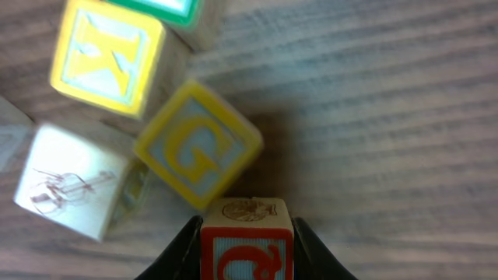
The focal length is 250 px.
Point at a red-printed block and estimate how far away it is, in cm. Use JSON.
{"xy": [247, 229], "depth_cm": 7.7}
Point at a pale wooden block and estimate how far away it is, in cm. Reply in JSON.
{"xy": [82, 187], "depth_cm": 8.1}
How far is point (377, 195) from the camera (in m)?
0.108
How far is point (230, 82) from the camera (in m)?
0.106
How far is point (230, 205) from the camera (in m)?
0.096
